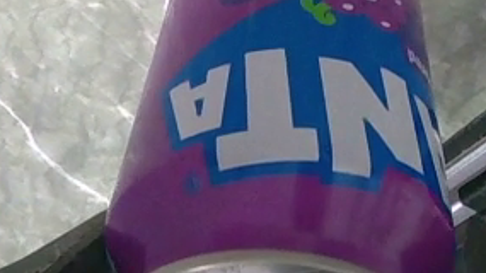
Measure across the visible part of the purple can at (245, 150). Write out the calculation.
Actual span ≈ 6.1 cm
Endpoints: (121, 169), (435, 121)
Apparent span = √((435 − 121)² + (169 − 121)²) = 318 px
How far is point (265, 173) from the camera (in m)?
0.109
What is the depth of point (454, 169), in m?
0.261
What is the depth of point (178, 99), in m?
0.124
